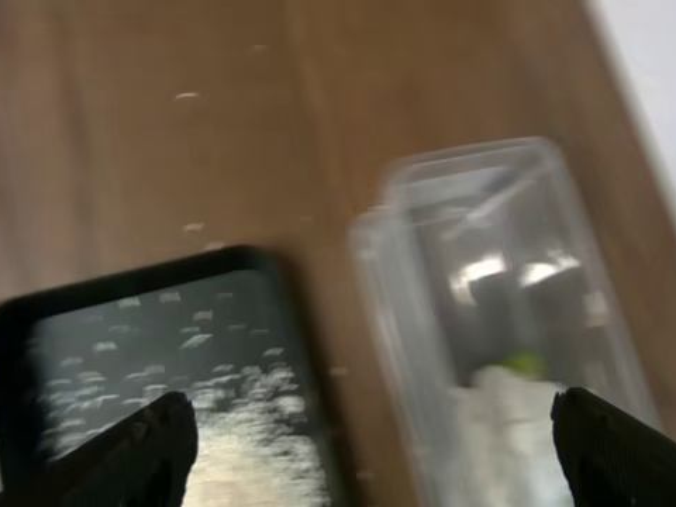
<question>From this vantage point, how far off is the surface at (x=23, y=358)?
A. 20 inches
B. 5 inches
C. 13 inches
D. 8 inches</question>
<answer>C</answer>
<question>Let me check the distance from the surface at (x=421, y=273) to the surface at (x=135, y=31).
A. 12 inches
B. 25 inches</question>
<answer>A</answer>
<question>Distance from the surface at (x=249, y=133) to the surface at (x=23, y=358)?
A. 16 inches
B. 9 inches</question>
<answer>B</answer>
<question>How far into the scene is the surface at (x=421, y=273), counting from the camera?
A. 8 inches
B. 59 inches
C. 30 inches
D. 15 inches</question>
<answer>D</answer>
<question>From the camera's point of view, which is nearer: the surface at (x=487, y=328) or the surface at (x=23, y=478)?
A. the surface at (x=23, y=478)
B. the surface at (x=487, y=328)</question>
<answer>A</answer>
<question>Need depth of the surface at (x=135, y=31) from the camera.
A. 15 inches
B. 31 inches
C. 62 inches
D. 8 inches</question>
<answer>A</answer>
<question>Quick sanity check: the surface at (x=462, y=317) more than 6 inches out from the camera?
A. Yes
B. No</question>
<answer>A</answer>
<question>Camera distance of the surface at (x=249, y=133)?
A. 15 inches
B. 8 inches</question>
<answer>A</answer>
